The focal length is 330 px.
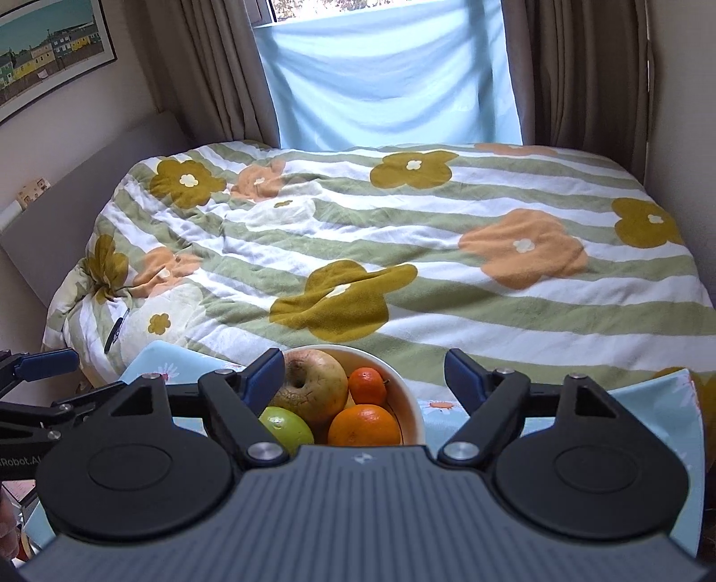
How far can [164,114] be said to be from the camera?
133.3cm

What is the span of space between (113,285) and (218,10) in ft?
3.926

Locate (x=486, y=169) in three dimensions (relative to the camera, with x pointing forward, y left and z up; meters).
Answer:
(0.911, -0.370, 0.319)

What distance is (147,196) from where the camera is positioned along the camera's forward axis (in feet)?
3.456

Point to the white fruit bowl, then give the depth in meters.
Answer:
(410, 403), 0.258 meters

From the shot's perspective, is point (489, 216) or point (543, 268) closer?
point (543, 268)

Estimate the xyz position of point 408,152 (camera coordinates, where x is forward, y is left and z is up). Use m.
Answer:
(1.077, -0.158, 0.422)

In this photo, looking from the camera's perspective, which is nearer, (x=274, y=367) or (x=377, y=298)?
(x=274, y=367)

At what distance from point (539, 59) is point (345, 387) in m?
1.283

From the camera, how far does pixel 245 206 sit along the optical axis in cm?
109.7

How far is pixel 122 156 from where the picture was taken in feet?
3.703

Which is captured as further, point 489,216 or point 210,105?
point 210,105

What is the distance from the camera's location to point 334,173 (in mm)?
1065

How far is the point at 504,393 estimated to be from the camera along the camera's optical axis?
0.080 metres

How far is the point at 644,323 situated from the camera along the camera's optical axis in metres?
0.426

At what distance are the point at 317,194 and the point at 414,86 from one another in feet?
2.305

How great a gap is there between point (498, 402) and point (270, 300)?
2.271 ft

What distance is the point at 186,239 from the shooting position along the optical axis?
100.3 centimetres
